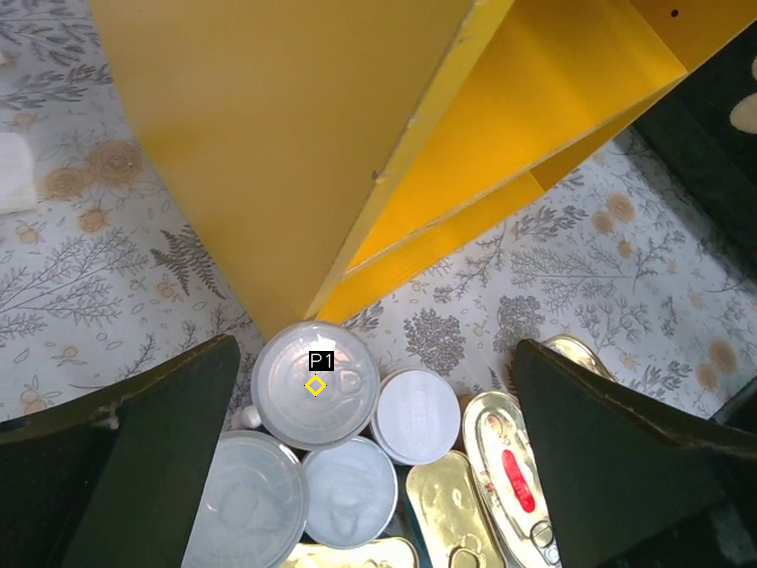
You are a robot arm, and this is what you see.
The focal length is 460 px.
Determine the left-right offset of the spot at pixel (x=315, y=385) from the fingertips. left: 1.2 inches
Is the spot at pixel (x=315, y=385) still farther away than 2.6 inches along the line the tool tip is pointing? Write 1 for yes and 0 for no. 0
